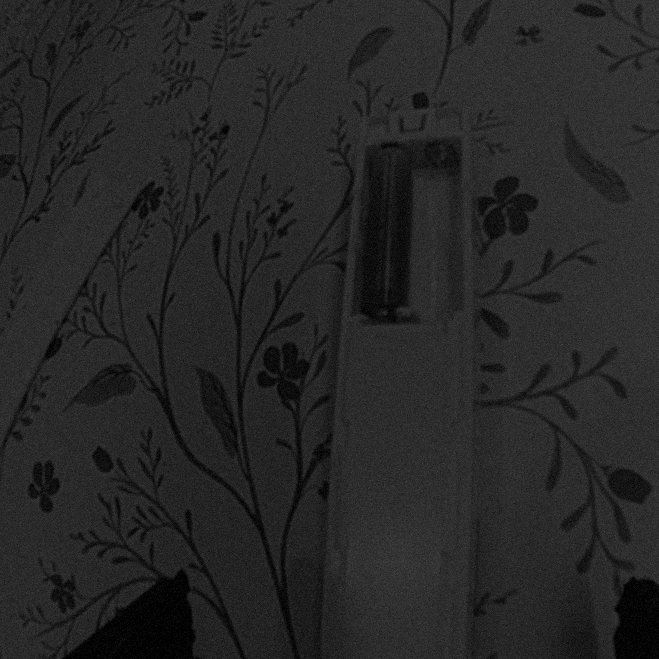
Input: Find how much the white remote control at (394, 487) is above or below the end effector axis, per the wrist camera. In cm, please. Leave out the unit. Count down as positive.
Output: -1.5
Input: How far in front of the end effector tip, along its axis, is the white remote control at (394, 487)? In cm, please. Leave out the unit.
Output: 2.0
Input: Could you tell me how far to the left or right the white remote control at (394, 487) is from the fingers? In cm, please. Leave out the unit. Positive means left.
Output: 0.2
